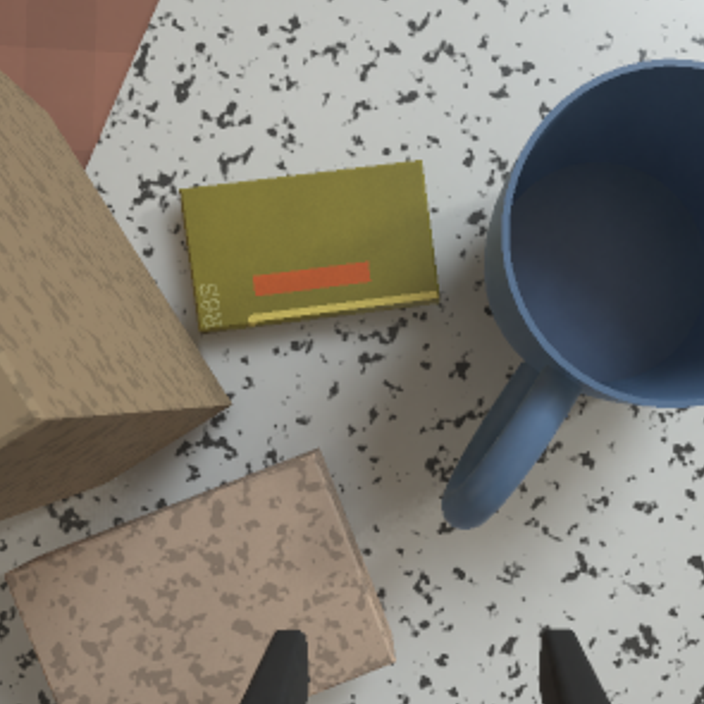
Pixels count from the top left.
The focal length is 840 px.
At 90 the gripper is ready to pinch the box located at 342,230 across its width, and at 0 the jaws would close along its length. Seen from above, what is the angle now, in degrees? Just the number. 7
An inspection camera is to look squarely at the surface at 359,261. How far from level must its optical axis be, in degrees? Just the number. 90
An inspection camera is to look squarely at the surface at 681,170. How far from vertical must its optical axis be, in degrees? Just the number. 81
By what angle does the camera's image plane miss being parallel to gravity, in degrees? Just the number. 87
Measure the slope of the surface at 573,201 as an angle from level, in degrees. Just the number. 0
